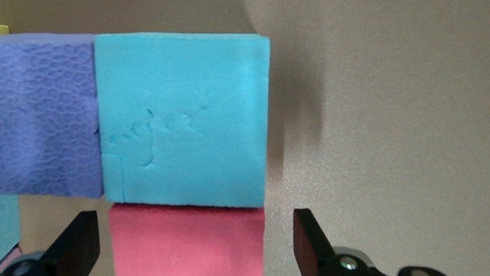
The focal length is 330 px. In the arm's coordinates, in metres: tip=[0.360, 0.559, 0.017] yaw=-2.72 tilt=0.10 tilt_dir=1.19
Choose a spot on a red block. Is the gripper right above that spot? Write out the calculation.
Red block: at (186, 251)
Going straight down, the gripper lands at: (196, 213)
Gap right in the image ≈ 0.001 m
Gap up in the image ≈ 0.008 m, ignoring height (the point only appears below the landing spot because of the viewpoint)
Image right, in the arm's axes = (cos(yaw), sin(yaw)) = (cos(-2.72), sin(-2.72)) = (-0.912, -0.409)
Image up, in the arm's axes = (-sin(yaw), cos(yaw)) = (0.409, -0.912)
Move = gap right × image right + gap up × image up = 0.001 × (-0.912, -0.409) + 0.008 × (0.409, -0.912) = (0.002, -0.008) m
Goal = tip + move = (0.360, 0.559) + (0.002, -0.008) = (0.362, 0.551) m
Length of the move = √(0.002² + (-0.008)²) = 0.008 m
Lined up (within 0.02 m)? 0.008 < 0.02, so yes
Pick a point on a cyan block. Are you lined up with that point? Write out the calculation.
Cyan block: at (181, 117)
Going straight down, the gripper lands at: (196, 213)
Gap right in the image ≈ 0.002 m
Gap up in the image ≈ 0.060 m
Image right, in the arm's axes = (cos(yaw), sin(yaw)) = (cos(-2.72), sin(-2.72)) = (-0.912, -0.409)
Image up, in the arm's axes = (-sin(yaw), cos(yaw)) = (0.409, -0.912)
Move = gap right × image right + gap up × image up = 0.002 × (-0.912, -0.409) + 0.060 × (0.409, -0.912) = (0.023, -0.056) m
Goal = tip + move = (0.360, 0.559) + (0.023, -0.056) = (0.383, 0.503) m
Length of the move = √(0.023² + (-0.056)²) = 0.061 m
Lined up (within 0.02 m)? 0.061 ≥ 0.02, so no
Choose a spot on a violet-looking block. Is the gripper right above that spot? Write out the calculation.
Violet-looking block: at (25, 113)
Going straight down, the gripper lands at: (196, 213)
Gap right in the image ≈ -0.053 m
Gap up in the image ≈ 0.062 m
Image right, in the arm's axes = (cos(yaw), sin(yaw)) = (cos(-2.72), sin(-2.72)) = (-0.912, -0.409)
Image up, in the arm's axes = (-sin(yaw), cos(yaw)) = (0.409, -0.912)
Move = gap right × image right + gap up × image up = -0.053 × (-0.912, -0.409) + 0.062 × (0.409, -0.912) = (0.074, -0.035) m
Goal = tip + move = (0.360, 0.559) + (0.074, -0.035) = (0.434, 0.524) m
Length of the move = √(0.074² + (-0.035)²) = 0.082 m
Lined up (within 0.02 m)? 0.082 ≥ 0.02, so no
